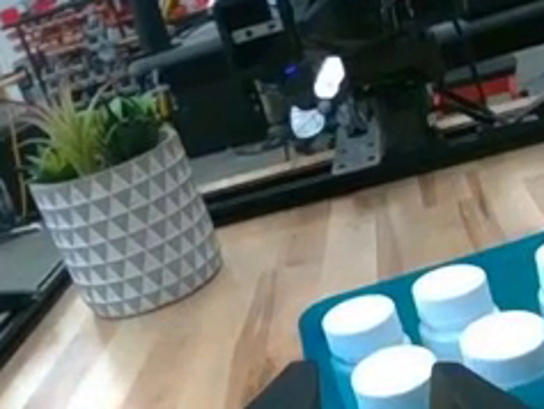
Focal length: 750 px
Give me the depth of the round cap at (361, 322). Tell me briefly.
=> 27.8 cm.
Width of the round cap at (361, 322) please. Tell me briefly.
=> Around 2.8 cm, I'd say.
